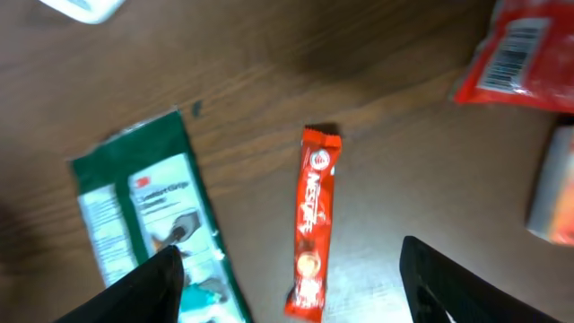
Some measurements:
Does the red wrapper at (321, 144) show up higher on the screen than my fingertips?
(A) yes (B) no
A
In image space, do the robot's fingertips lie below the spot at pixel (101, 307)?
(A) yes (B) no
B
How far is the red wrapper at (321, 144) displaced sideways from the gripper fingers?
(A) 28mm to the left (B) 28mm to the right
B
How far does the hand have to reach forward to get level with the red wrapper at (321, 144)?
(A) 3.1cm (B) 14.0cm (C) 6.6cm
B
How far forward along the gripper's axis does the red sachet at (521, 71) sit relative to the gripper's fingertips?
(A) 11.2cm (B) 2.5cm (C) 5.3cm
A
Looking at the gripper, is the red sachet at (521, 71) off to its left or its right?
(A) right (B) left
A
